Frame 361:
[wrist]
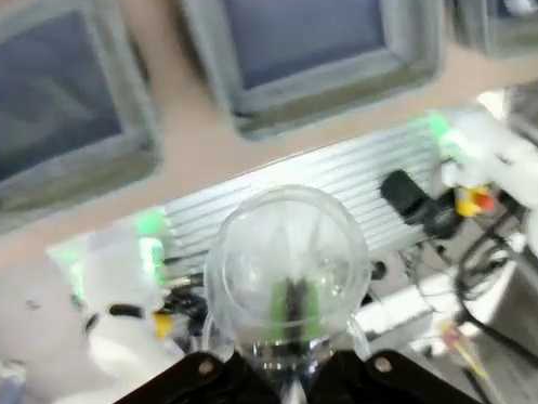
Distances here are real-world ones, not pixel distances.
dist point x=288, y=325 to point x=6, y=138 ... 17 in
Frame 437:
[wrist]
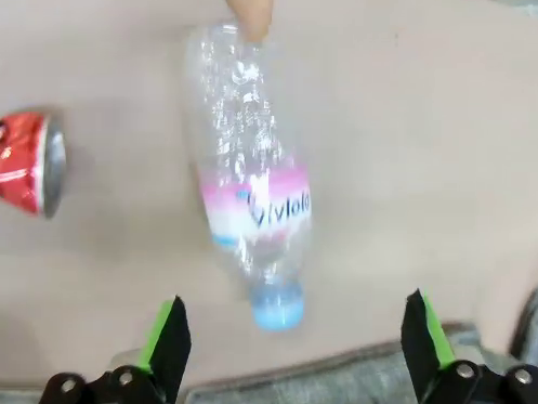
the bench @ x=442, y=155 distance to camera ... 11 in
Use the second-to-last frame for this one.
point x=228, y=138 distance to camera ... 20 in
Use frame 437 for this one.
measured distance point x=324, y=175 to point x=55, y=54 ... 7 in
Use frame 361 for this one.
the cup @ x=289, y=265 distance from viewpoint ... 5 in
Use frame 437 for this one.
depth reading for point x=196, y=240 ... 9 in
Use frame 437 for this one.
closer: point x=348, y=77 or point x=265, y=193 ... point x=265, y=193
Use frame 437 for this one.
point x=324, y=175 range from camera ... 10 in
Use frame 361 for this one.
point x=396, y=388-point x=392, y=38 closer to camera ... point x=396, y=388
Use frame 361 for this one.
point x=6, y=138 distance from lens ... 15 in
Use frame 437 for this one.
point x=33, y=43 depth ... 7 in
